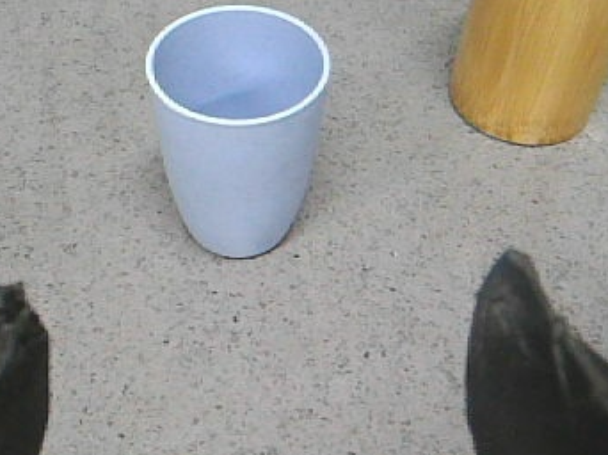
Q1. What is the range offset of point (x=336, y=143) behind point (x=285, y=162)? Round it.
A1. about 12 cm

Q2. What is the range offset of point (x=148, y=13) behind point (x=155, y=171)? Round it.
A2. about 9 cm

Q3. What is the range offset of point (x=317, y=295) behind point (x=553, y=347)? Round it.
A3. about 32 cm

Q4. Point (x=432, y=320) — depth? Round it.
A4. about 41 cm

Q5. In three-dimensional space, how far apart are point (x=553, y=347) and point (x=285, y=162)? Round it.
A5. about 28 cm

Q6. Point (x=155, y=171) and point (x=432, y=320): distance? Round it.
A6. about 17 cm

